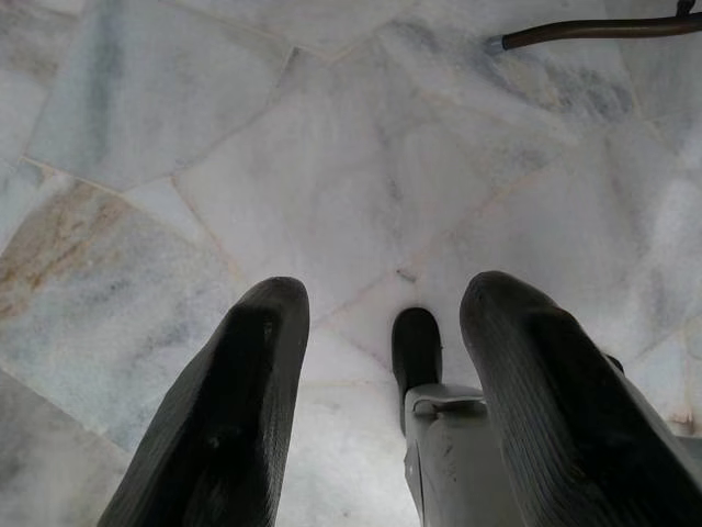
The photo places the surface at [634, 238] at a depth of 68 cm.
Measured from the camera, the surface at [99, 246] is 71 cm away.
The range from the camera to the surface at [419, 254] is 69 cm.
In this image, the depth of the surface at [58, 182] is roughly 71 cm.
A straight line from the surface at [99, 246] to the surface at [380, 60] would be 53 cm long.
The surface at [76, 213] sits 71 cm from the camera.
